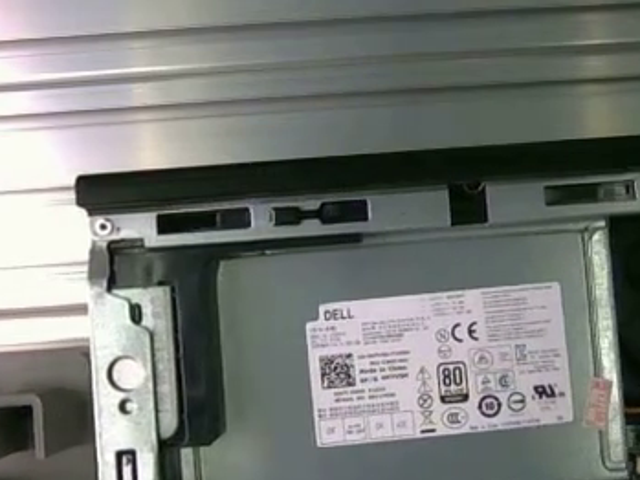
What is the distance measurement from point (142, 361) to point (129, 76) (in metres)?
0.224

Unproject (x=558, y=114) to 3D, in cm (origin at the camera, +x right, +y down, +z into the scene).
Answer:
(12.4, -6.5, 38.1)

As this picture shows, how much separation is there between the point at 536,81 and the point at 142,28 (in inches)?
8.14

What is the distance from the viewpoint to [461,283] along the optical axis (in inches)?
8.47

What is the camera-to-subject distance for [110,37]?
1.263 feet

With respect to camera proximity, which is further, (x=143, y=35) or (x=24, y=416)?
(x=143, y=35)

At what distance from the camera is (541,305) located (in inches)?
8.45

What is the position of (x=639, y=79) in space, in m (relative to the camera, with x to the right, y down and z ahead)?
(0.168, -0.084, 0.383)

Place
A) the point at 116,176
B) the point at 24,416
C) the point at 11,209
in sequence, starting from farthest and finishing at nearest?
the point at 11,209, the point at 24,416, the point at 116,176

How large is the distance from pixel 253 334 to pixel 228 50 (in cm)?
21.4

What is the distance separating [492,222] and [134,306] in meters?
0.104

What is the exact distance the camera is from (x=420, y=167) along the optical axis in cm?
20.8

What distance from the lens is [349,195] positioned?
0.683 feet

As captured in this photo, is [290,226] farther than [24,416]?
No

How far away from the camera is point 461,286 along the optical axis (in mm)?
215

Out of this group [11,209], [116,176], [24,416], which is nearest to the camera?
[116,176]

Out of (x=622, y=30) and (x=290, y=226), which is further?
(x=622, y=30)

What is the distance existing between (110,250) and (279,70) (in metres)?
0.202

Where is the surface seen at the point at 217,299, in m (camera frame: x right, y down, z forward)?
(-0.030, 0.018, 0.214)

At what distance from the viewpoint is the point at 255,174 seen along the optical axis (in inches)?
8.16

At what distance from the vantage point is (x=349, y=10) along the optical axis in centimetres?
38.7

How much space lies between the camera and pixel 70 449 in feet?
1.172

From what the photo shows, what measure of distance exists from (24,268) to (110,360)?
198 mm
